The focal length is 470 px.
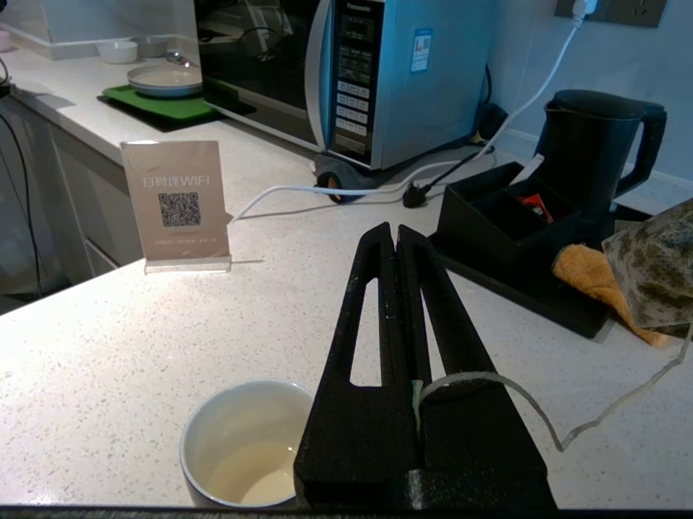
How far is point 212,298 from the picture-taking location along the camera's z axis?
53.4 centimetres

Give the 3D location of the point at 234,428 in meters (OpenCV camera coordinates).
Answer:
(-0.072, 0.109, 0.302)

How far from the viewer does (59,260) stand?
166.5cm

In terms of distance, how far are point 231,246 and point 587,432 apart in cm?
45.5

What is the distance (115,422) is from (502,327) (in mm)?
393

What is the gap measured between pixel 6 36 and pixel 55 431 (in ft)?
5.22

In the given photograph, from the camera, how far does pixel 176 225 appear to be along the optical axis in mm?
553

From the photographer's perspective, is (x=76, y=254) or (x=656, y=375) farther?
(x=76, y=254)

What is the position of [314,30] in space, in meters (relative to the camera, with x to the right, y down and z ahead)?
(-0.048, -0.347, 0.714)

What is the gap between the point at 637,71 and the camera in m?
0.77

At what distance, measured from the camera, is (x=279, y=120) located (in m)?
0.87

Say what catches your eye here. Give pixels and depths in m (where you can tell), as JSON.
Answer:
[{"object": "little yellowish water", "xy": [252, 472]}, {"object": "WiFi sign", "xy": [175, 205], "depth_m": 0.539}, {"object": "tea bag", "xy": [670, 267]}, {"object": "black kettle", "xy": [587, 152], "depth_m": 0.615}, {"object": "orange cloth", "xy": [583, 274], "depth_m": 0.546}, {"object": "small green tag", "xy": [416, 396]}]

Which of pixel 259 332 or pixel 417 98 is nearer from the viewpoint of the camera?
pixel 259 332

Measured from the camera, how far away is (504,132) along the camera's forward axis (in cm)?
94.0

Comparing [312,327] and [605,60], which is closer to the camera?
[312,327]

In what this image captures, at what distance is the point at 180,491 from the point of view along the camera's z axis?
34.9cm

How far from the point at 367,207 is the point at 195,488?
1.739ft

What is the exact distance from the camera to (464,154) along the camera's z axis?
0.92m
